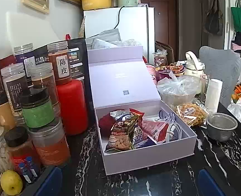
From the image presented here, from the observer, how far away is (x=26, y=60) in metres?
0.407

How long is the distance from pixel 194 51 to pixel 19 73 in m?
3.492

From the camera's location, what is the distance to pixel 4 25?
0.413 meters

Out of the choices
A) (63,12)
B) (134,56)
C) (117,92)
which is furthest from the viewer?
(63,12)

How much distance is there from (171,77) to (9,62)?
56.8 cm

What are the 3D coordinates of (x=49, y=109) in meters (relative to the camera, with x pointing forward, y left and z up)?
(0.345, 0.152, -0.022)

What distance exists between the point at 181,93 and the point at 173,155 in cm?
22.8

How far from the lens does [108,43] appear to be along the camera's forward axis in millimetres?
757

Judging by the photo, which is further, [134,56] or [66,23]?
[66,23]

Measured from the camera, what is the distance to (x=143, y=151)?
341 mm

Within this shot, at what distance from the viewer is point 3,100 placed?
0.354 m

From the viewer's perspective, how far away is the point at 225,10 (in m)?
1.620

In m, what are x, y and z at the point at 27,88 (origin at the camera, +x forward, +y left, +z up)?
(0.360, 0.218, 0.027)

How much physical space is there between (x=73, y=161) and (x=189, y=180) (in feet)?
0.917

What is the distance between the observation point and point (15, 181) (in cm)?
27.8

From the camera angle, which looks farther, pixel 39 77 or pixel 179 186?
pixel 39 77

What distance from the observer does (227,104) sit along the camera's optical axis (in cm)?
77.6

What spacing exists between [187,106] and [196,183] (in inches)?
10.66

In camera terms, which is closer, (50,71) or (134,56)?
(50,71)

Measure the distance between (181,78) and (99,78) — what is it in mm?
292

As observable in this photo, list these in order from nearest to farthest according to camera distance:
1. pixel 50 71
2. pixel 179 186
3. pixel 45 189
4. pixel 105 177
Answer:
pixel 45 189 → pixel 179 186 → pixel 105 177 → pixel 50 71

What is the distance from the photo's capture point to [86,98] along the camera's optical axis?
60.6 cm

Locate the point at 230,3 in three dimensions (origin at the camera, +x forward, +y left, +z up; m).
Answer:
(1.528, -1.303, 1.200)
